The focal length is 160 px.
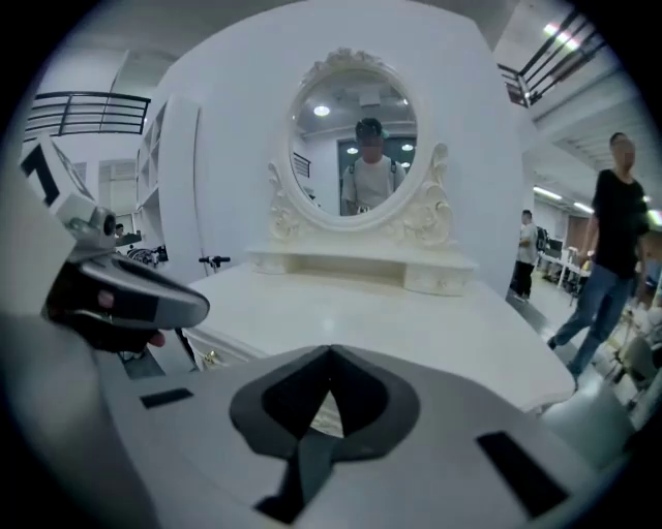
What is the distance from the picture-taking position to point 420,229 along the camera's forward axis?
1.418 feet

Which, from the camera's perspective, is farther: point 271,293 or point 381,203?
point 381,203

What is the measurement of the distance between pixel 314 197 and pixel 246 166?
0.382 meters

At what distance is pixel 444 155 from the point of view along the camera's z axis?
0.340 m

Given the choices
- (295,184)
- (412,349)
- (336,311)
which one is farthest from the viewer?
(295,184)

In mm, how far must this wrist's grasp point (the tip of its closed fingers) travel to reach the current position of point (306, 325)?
179

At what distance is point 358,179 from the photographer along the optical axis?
0.485 m

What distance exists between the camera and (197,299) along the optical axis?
0.110 meters

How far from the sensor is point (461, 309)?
11.42 inches

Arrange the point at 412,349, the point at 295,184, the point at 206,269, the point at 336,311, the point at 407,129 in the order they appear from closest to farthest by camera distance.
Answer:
the point at 412,349 < the point at 336,311 < the point at 407,129 < the point at 295,184 < the point at 206,269

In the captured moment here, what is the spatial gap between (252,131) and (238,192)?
29.2cm

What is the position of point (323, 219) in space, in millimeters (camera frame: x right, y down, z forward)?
(-37, -164, 530)

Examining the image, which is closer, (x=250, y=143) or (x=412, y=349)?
(x=412, y=349)

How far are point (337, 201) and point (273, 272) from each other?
0.338 meters

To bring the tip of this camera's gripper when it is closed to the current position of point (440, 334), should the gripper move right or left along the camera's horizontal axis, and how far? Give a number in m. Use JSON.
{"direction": "right", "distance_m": 0.193}

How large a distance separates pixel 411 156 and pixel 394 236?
26.1cm

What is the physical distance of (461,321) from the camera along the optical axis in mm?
250

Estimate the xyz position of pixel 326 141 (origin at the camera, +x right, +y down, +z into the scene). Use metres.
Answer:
(-0.028, -0.461, 0.481)

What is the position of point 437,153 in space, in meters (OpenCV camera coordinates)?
(0.299, -0.328, 0.344)

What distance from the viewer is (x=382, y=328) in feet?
0.856

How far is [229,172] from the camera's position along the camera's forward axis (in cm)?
62.9

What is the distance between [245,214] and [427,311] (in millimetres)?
794

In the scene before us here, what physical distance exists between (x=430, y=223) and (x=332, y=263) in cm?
34.8

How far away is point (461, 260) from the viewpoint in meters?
0.345

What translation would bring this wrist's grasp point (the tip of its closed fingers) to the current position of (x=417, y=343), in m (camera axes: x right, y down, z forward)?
(0.140, 0.070, 0.111)

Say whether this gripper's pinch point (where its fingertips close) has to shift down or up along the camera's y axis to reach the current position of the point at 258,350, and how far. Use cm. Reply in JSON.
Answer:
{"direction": "down", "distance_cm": 7.8}

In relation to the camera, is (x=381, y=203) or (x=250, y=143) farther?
(x=250, y=143)
